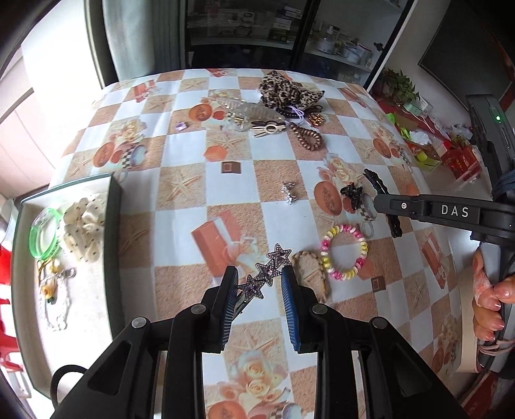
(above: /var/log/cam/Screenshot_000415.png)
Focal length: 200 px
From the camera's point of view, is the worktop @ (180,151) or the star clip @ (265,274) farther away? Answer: worktop
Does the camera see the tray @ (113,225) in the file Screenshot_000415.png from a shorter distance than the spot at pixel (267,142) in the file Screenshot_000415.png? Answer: Yes.
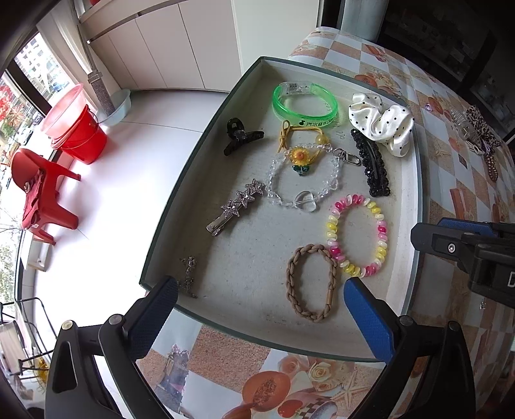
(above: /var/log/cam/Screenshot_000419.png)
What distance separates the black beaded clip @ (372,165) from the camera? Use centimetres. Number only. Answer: 17.5
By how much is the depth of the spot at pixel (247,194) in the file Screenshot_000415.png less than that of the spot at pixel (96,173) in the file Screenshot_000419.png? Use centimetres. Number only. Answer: 64.7
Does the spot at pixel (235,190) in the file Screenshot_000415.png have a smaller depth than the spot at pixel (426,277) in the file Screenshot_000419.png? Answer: No.
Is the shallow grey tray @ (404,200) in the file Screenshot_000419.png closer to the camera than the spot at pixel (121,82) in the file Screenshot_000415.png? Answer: Yes.
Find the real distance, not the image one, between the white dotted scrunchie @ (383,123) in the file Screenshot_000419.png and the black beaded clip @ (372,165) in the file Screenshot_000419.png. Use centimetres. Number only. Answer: 4.7
